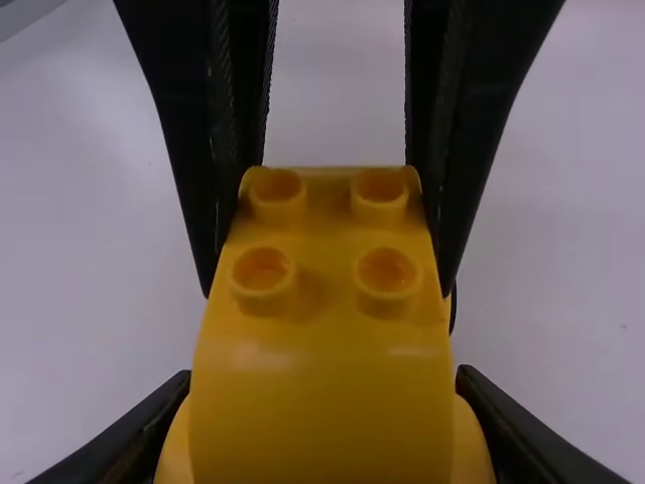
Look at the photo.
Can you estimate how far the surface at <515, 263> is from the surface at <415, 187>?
0.08 m

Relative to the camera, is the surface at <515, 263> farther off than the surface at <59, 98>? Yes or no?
no

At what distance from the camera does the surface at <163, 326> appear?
0.12 m

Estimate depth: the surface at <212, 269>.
0.07 m

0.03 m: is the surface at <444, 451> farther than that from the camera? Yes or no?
yes

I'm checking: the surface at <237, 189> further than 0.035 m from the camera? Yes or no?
yes

